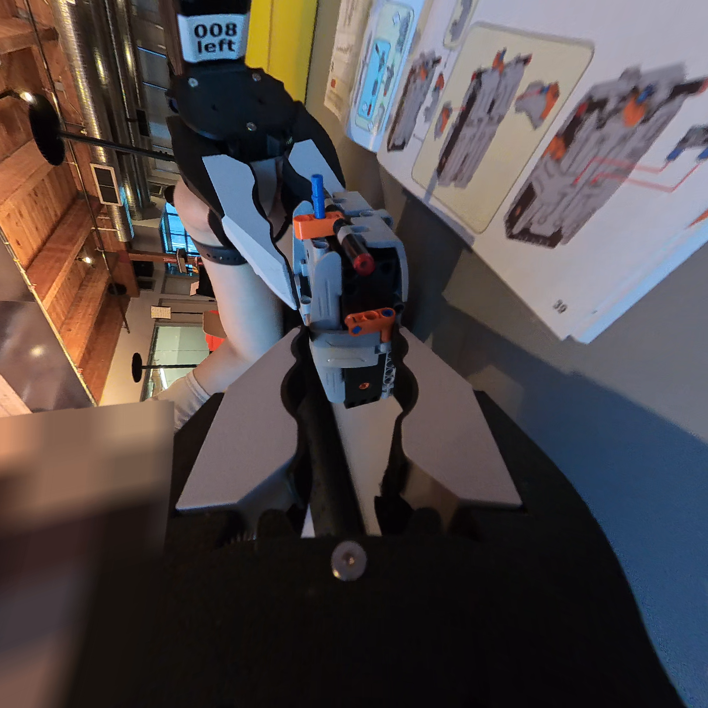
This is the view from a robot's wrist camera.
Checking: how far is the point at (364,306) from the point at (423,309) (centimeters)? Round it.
5 cm
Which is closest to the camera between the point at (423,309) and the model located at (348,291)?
the model located at (348,291)
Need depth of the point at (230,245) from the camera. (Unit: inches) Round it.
9 in
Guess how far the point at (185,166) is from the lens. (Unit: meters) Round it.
0.17 m
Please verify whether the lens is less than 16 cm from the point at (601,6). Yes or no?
yes
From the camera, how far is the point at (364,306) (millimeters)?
133 mm
